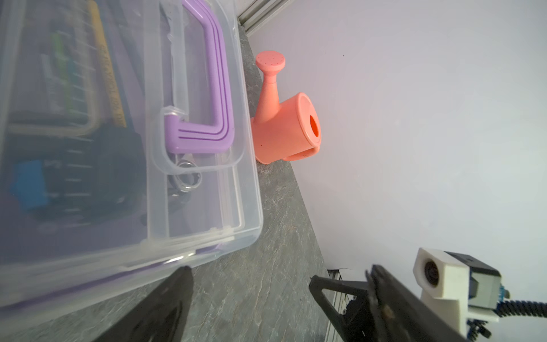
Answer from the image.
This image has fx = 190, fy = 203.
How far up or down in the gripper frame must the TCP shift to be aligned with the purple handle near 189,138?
up: 4.7 centimeters

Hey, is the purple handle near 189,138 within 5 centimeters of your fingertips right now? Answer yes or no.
no

